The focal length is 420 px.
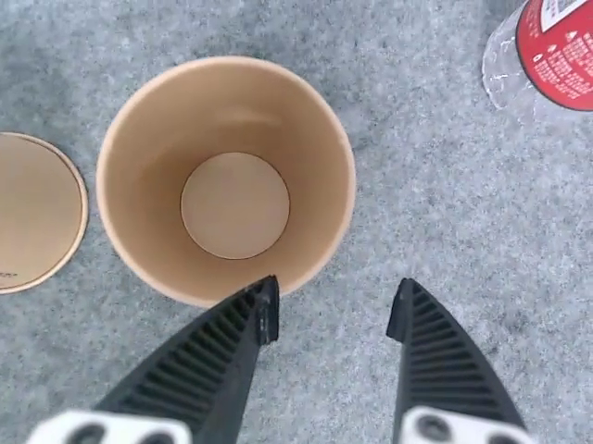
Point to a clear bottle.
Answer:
(546, 46)

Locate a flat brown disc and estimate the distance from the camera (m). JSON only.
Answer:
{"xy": [32, 212], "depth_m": 0.193}

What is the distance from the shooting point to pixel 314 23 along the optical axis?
0.205 meters

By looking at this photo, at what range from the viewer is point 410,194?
20.9 centimetres

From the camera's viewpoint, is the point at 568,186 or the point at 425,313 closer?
the point at 425,313

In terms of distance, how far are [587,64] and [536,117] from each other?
0.140ft

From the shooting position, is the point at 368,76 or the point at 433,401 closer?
the point at 433,401

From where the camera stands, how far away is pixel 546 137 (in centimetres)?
21.4

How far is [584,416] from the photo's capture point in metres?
0.215

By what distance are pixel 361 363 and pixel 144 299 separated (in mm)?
109

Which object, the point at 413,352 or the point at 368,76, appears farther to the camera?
the point at 368,76

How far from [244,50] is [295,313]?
129mm

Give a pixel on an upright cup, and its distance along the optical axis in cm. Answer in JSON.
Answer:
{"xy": [228, 180], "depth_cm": 20.1}

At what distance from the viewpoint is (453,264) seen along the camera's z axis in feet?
0.689

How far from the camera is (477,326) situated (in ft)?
0.691

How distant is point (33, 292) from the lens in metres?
0.195

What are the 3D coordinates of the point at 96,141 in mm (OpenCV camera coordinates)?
(-91, -35, 196)

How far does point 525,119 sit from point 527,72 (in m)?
0.024

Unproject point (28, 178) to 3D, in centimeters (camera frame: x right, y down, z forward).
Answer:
(-12.1, -1.8, 19.3)

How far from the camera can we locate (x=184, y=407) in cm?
8.2
